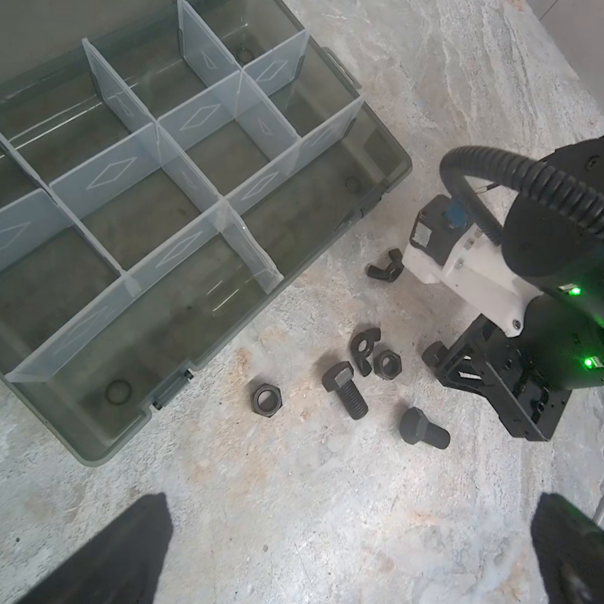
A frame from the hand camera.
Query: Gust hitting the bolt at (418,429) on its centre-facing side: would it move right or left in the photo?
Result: right
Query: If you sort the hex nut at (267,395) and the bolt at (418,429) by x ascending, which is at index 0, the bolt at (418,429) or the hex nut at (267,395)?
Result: the hex nut
